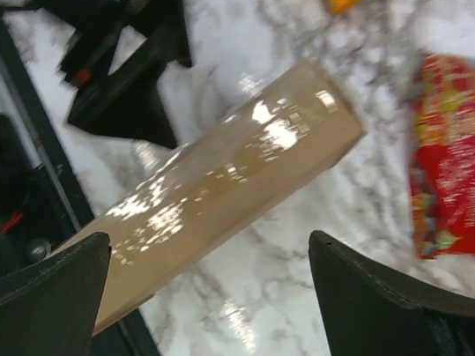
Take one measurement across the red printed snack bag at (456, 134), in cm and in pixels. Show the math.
Physical size ~ 19.0 cm
Edge pixels: (456, 56), (456, 253)
Apparent size = 253 - 56 = 197 px
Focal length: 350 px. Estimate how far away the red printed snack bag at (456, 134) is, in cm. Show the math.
Distance from the camera = focal length * physical size / apparent size = 350 * 19.0 / 197 = 33.8 cm
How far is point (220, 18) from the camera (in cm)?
42.0
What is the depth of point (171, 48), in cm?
18.0
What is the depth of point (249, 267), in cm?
40.6
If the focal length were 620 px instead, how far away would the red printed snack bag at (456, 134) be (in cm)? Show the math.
Distance from the camera = focal length * physical size / apparent size = 620 * 19.0 / 197 = 59.8 cm
